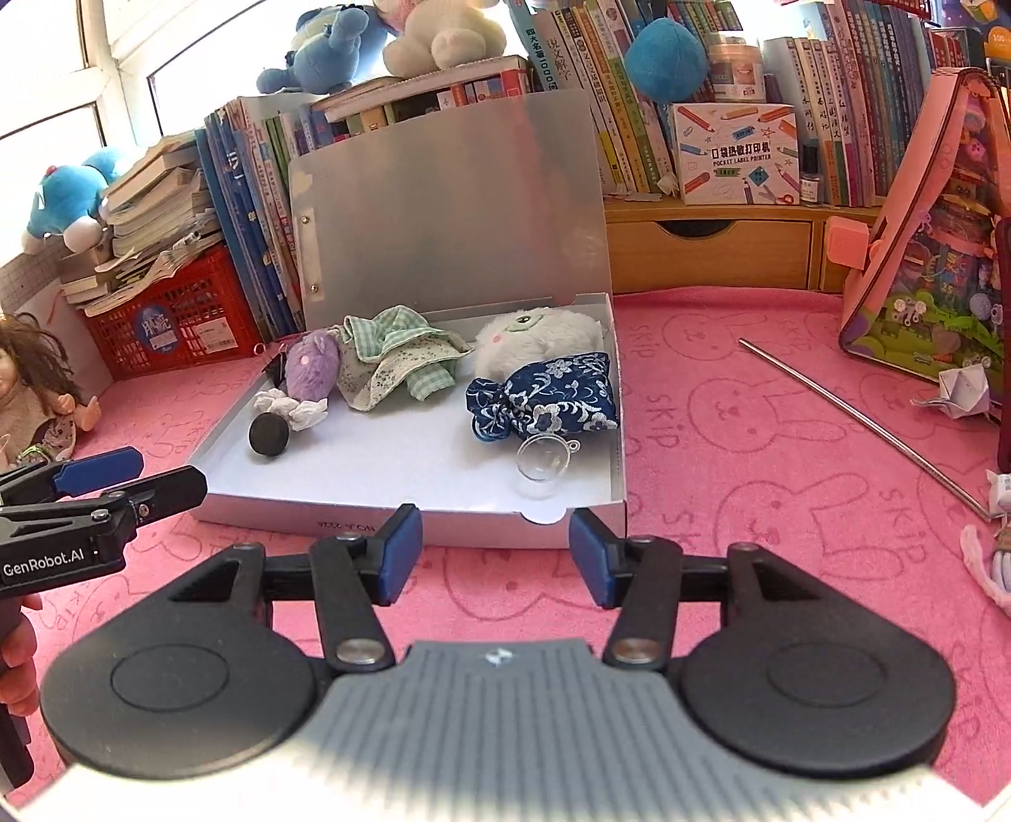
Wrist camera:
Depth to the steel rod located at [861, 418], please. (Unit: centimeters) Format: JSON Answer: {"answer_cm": 24.4}
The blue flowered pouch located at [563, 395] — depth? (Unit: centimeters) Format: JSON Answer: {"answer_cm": 27.2}
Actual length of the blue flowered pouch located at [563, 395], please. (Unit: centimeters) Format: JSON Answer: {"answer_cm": 9.1}
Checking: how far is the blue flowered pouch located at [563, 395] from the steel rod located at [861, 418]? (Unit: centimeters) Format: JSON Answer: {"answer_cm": 20.5}
